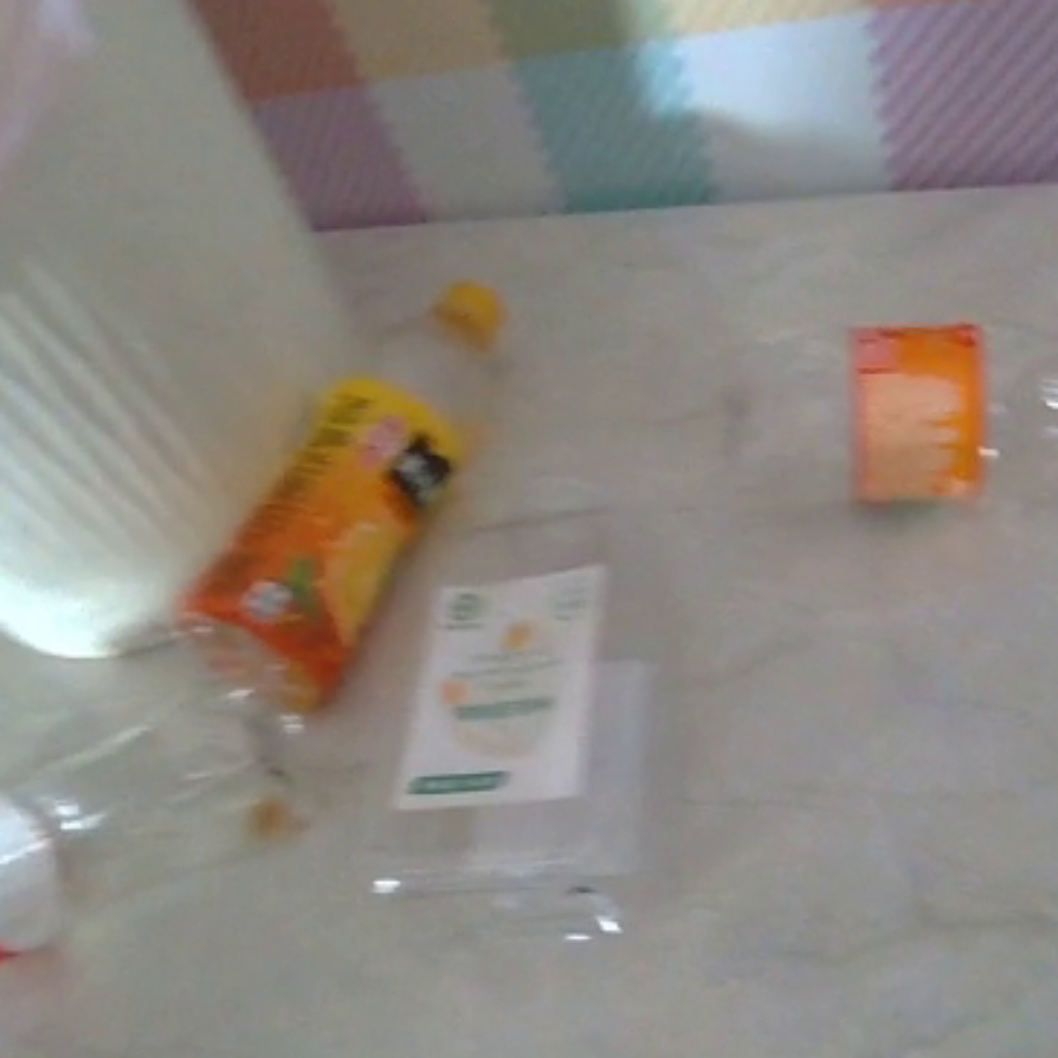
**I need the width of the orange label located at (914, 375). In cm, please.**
The width of the orange label located at (914, 375) is 4.1 centimetres.

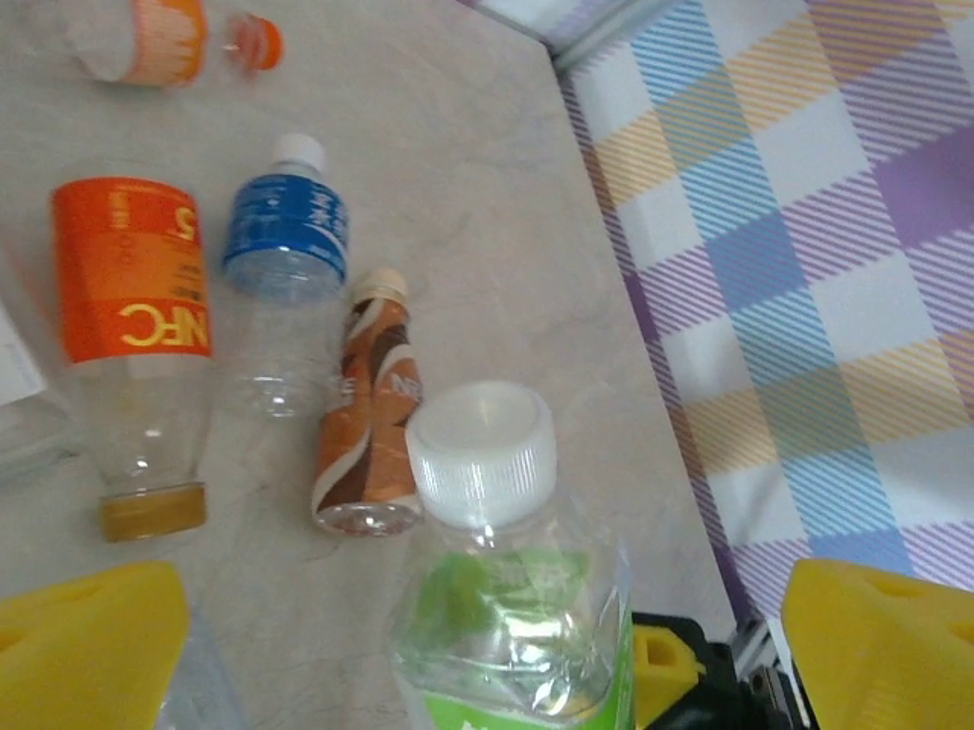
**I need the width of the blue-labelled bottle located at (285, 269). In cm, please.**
The width of the blue-labelled bottle located at (285, 269) is 6.2 centimetres.

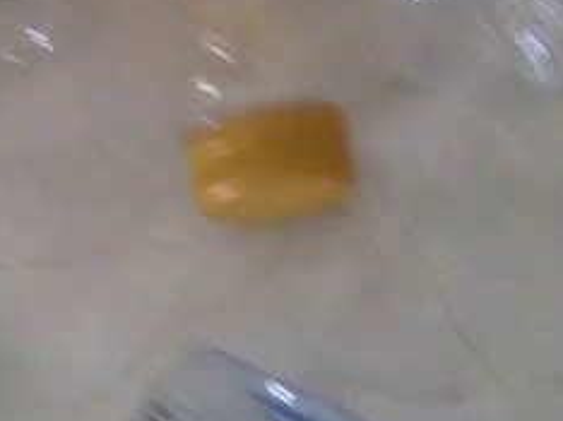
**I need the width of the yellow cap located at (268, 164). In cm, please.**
The width of the yellow cap located at (268, 164) is 3.9 centimetres.

